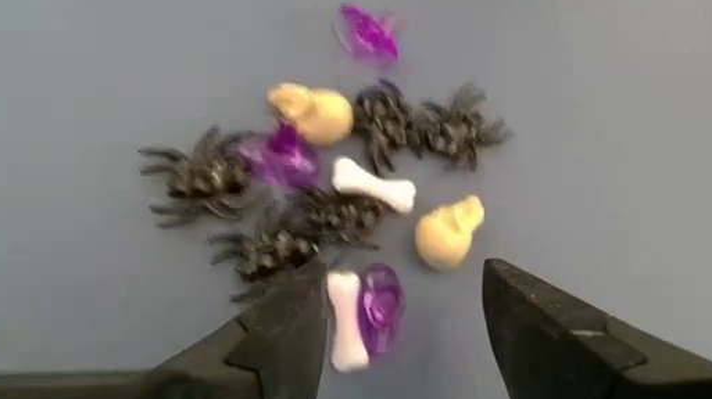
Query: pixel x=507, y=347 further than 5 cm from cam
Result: yes
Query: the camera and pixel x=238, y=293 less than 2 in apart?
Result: no
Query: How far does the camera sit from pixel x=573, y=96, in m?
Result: Maybe 0.165 m.
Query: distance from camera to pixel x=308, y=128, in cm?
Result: About 12.6 cm from the camera.
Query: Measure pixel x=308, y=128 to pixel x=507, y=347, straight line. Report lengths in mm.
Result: Estimated: 75 mm.
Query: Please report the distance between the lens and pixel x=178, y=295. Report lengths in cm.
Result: Looks like 11.2 cm.
